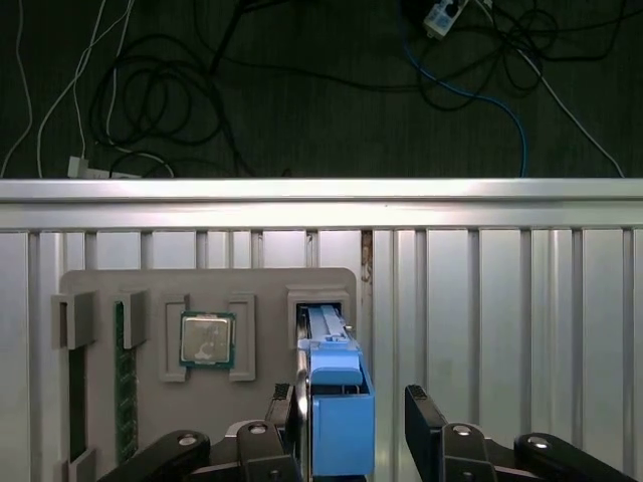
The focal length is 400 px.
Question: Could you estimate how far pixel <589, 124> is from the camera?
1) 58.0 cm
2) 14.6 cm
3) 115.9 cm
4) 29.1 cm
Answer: 3

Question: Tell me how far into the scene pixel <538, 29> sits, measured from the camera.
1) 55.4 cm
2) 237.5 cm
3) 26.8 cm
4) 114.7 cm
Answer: 4

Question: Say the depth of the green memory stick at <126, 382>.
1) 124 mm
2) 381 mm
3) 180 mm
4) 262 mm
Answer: 4

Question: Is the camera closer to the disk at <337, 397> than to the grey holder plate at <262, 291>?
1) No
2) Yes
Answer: 2

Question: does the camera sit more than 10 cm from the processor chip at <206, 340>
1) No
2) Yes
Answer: 2

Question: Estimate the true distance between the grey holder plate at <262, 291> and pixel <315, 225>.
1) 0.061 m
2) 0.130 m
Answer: 1

